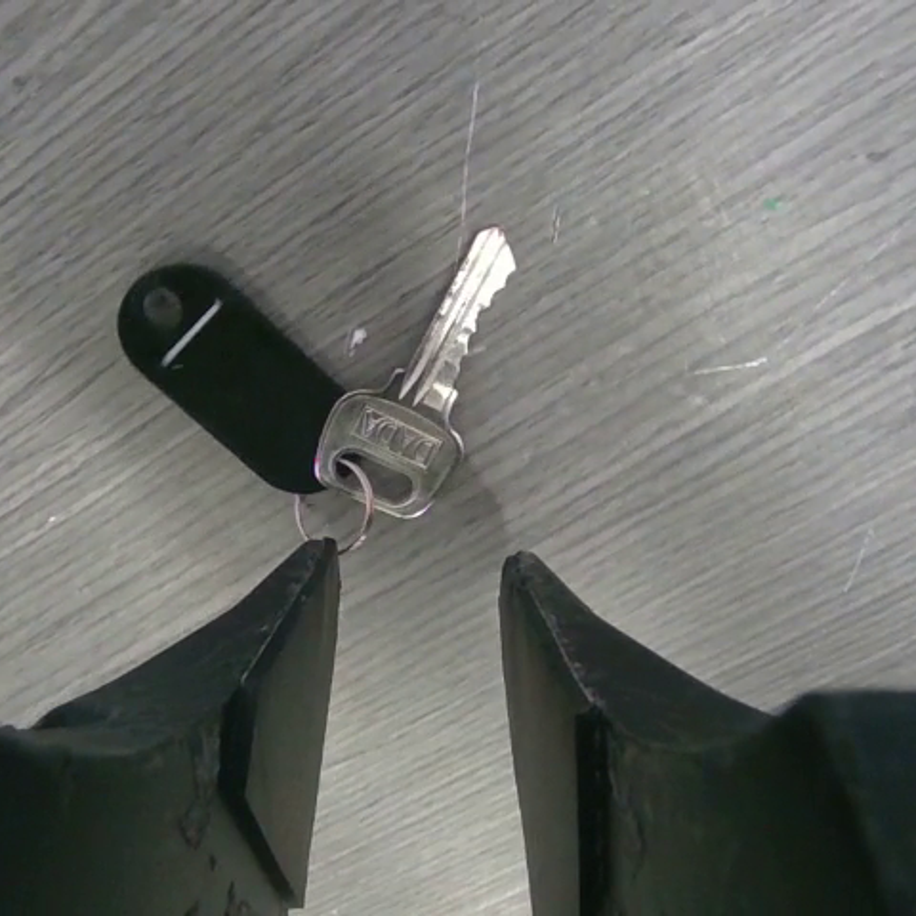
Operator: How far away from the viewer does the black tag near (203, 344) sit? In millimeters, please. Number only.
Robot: 141
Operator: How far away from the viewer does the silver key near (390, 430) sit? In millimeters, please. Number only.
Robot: 149
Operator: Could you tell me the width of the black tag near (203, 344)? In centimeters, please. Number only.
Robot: 2.2
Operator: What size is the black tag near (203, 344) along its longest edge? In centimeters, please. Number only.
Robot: 4.1
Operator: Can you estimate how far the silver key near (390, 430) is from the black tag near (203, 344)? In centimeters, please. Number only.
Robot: 3.6
